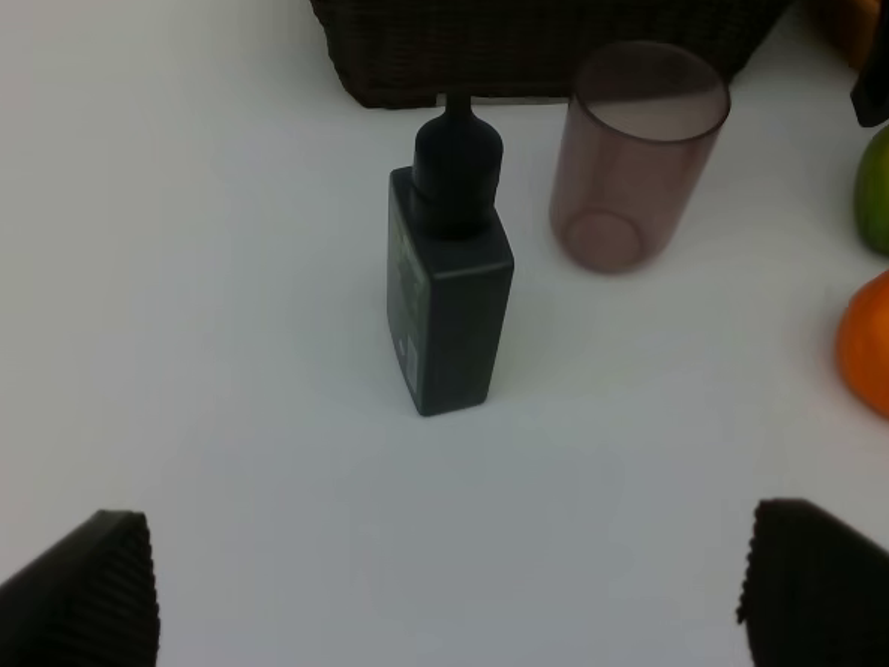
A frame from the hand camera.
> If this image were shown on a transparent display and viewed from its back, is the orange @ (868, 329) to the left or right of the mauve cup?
left
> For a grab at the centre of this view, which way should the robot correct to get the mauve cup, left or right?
right
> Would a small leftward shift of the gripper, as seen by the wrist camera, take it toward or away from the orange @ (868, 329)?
away from
